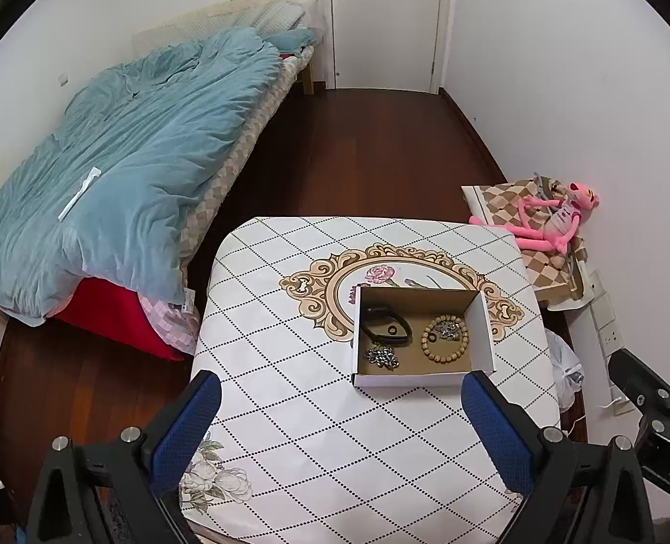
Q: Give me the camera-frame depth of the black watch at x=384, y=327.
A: approximately 42.7 centimetres
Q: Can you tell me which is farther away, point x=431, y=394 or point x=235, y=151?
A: point x=235, y=151
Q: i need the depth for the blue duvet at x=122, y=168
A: approximately 44.6 centimetres
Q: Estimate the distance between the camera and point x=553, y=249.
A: approximately 76.2 centimetres
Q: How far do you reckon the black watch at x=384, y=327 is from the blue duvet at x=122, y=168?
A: approximately 58.1 centimetres
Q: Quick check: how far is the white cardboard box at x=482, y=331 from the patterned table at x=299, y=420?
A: approximately 27.8 centimetres
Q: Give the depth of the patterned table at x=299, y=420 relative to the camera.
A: approximately 35.5 centimetres
